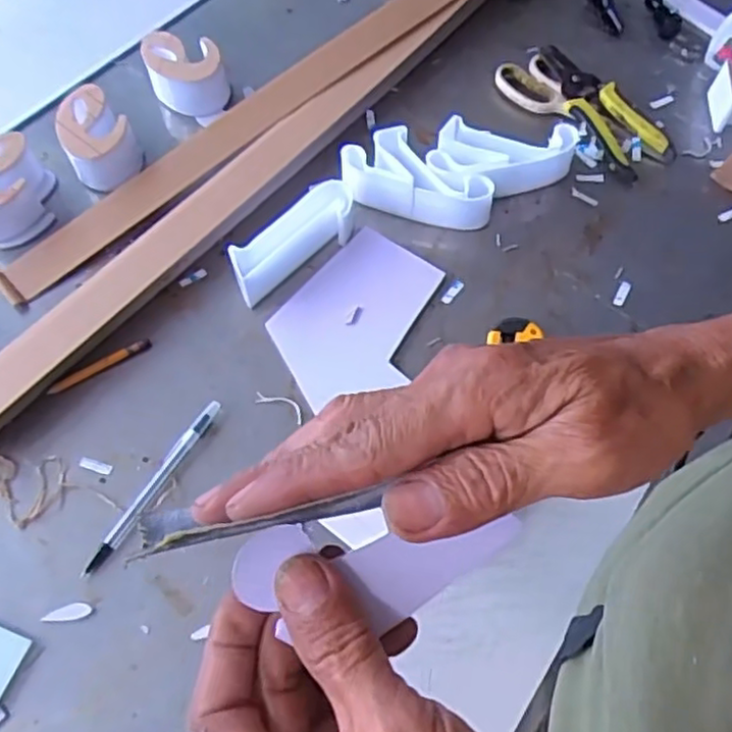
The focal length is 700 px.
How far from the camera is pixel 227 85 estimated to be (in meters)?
0.71

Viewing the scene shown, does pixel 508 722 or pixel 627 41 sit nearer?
pixel 508 722

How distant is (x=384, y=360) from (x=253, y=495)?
355mm

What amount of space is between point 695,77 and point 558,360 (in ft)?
2.14

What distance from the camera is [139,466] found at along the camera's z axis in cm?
52.6

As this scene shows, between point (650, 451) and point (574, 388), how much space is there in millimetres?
30

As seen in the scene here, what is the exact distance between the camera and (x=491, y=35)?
0.74m

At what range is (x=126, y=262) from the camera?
0.60 m

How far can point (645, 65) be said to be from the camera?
2.402 feet

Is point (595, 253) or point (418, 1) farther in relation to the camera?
point (418, 1)

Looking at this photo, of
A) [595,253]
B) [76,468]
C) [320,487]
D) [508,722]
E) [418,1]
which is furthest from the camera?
[418,1]

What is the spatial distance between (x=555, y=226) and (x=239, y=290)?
0.29 meters

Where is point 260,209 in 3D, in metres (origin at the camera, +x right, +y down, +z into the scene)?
(-0.098, -0.146, 0.649)

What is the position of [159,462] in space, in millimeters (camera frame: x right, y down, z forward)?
(-156, 73, 525)

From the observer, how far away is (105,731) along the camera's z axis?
0.44 metres

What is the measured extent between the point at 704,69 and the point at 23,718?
0.84 meters

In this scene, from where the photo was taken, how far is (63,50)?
0.79 metres

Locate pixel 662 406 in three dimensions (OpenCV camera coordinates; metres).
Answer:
(0.094, 0.013, 0.221)

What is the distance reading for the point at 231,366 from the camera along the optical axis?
1.834 feet

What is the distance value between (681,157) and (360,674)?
62.6 cm

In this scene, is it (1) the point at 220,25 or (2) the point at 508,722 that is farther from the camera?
(1) the point at 220,25

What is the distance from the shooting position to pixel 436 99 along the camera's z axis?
71.2 cm

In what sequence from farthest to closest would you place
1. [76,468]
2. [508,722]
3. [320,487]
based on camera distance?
[76,468], [508,722], [320,487]
